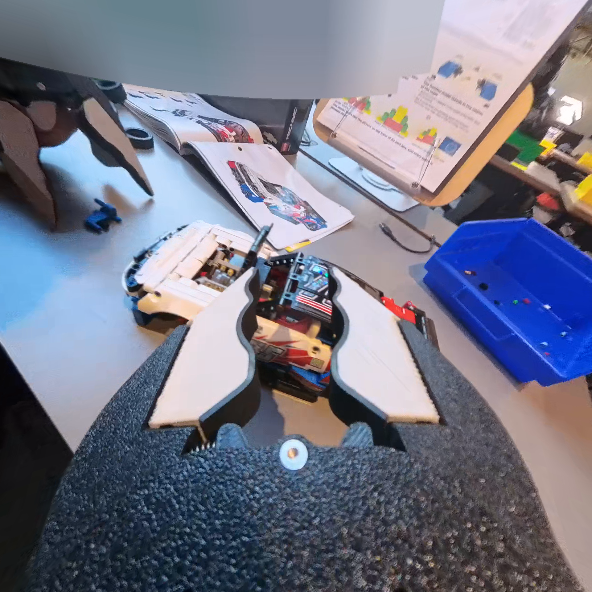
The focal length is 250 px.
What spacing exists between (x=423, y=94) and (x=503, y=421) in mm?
542

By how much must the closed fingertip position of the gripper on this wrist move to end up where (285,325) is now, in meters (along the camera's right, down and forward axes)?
(-0.009, 0.039, 0.057)

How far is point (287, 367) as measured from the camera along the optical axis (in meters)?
0.211

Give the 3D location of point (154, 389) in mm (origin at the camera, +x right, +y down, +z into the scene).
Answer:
(-39, 26, 69)

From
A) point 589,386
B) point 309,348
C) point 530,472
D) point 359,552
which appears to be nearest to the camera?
point 359,552

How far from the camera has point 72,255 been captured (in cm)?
23.7

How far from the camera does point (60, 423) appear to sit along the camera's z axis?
16.0 cm

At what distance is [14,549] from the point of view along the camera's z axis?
0.566 feet

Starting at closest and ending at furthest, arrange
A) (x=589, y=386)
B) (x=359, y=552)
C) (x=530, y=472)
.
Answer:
1. (x=359, y=552)
2. (x=530, y=472)
3. (x=589, y=386)

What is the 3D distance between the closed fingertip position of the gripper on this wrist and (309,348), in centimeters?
7.5

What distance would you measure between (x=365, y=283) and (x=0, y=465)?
0.347m

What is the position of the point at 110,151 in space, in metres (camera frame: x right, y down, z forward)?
(-0.213, -0.165, 0.285)

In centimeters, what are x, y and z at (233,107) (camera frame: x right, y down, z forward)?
(-13.9, -42.4, 55.8)

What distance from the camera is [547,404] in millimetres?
313

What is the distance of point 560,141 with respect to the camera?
143.68 inches

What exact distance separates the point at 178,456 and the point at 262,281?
0.162 metres

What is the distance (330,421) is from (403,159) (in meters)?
0.488

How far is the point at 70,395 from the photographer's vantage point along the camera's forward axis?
170mm

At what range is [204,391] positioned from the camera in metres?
0.068

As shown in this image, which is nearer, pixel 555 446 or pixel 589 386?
pixel 555 446

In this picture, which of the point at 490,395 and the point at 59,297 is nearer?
the point at 59,297

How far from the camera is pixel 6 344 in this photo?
0.177 meters

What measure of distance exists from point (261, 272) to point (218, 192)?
23.1 centimetres

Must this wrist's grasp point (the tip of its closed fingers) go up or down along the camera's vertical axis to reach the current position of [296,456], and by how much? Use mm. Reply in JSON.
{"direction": "down", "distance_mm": 50}

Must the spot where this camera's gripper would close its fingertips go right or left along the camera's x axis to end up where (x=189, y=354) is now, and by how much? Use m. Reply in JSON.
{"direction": "left", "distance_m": 0.034}

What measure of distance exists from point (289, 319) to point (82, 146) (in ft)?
1.295
